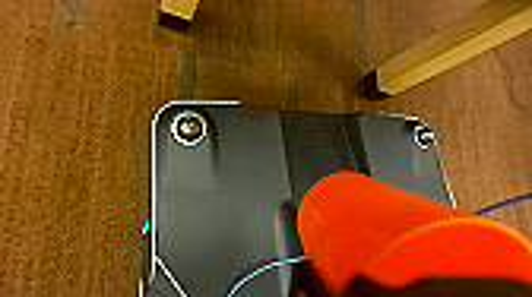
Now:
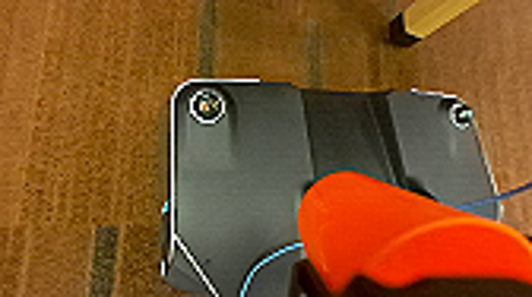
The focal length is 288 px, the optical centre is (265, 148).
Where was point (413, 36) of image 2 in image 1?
[384, 93]
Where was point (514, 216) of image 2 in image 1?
hidden
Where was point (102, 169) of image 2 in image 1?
[72, 241]
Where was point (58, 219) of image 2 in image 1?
out of view
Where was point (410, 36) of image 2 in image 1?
[381, 93]
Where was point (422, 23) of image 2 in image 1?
[396, 82]
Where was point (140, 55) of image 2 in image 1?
[116, 116]
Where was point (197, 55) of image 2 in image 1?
hidden
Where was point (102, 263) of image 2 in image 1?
out of view
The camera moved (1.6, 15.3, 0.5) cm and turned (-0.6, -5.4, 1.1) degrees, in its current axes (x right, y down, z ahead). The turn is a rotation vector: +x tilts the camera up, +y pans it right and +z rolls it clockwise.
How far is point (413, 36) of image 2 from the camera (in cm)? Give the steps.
In image 1: (384, 93)
Lens distortion: small
Without the rotation = (384, 93) rotated by (0.6, 5.4, -1.1) degrees = (416, 85)
Parallax in y = 85 − 36 = 49 px
Pixels from centre = 85 − 148 = -63 px
Depth = (focal length × move down − pixels from centre × move ahead) ÷ parallax = (288 × 15.3 − (-63) × 0.5) ÷ 49 = (4406.4 − (-31.5)) ÷ 49 = 4437.9 ÷ 49 = 90.6 cm
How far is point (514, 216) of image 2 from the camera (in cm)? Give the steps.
In image 1: hidden, so can't triangulate
Estimated depth ≈ 104.7 cm
